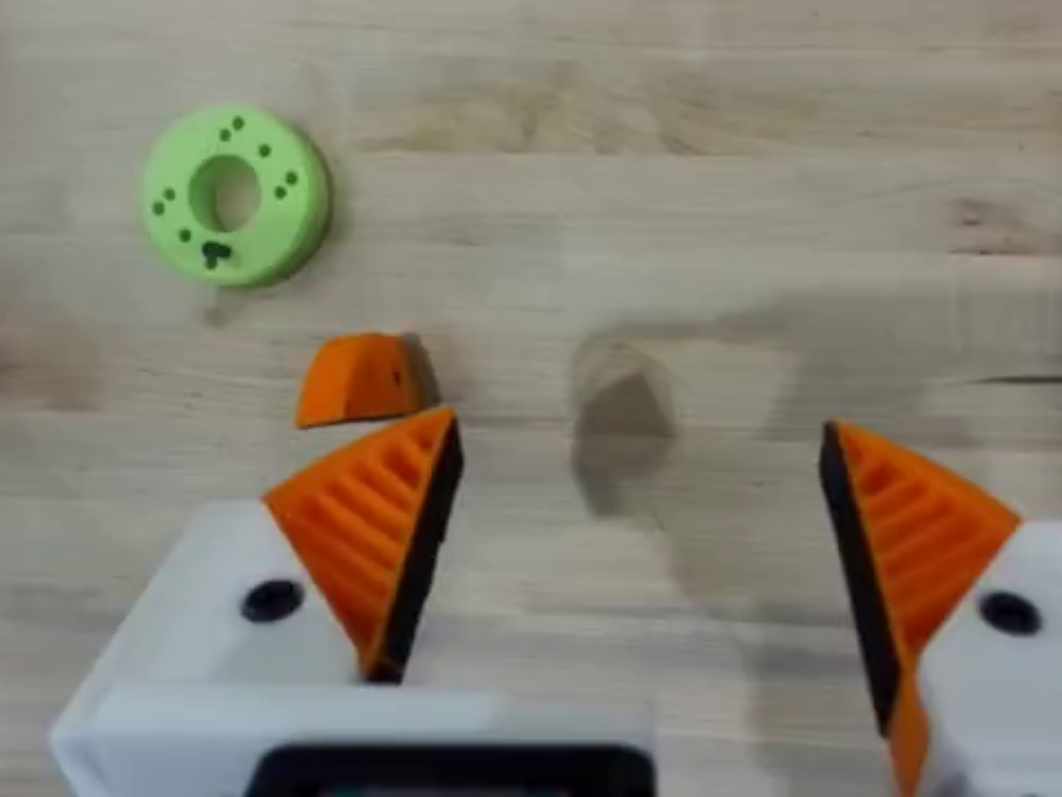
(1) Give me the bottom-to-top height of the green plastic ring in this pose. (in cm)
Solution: 2.5
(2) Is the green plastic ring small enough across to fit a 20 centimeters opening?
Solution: Yes
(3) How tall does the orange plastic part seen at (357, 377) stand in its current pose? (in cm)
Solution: 8.5
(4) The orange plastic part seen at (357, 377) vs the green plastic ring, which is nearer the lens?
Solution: orange plastic part
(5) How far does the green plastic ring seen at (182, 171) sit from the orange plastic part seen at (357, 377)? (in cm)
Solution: 15.3
